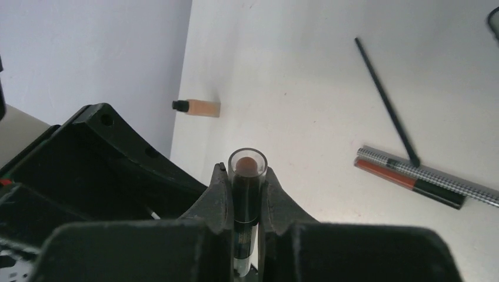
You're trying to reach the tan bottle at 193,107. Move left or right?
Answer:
Left.
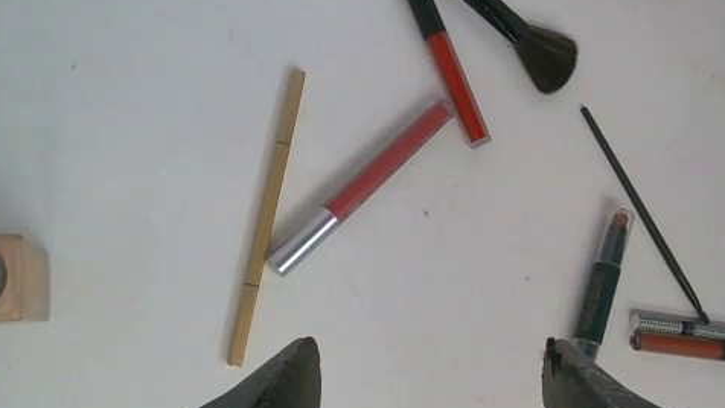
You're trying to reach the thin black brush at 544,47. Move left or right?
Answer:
Right.
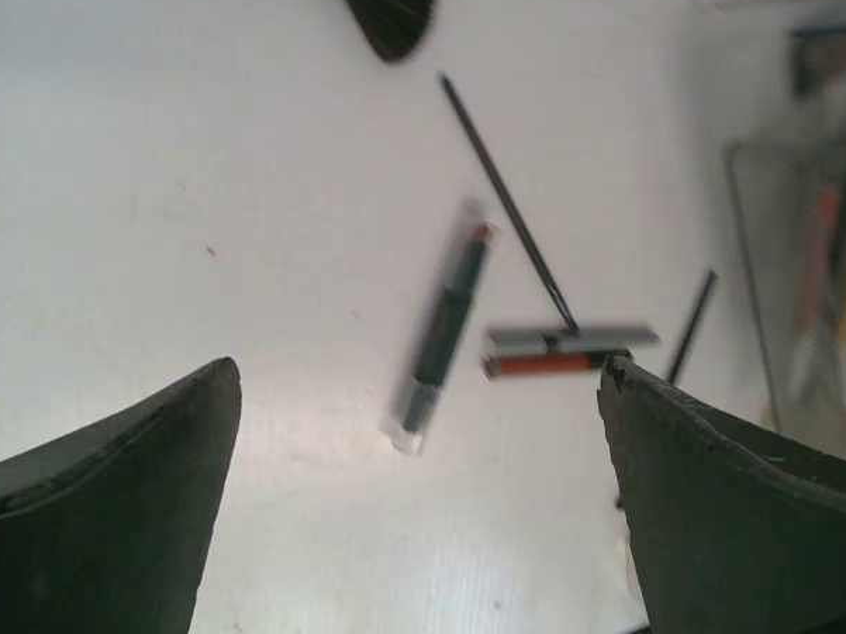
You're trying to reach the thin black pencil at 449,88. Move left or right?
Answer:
Right.
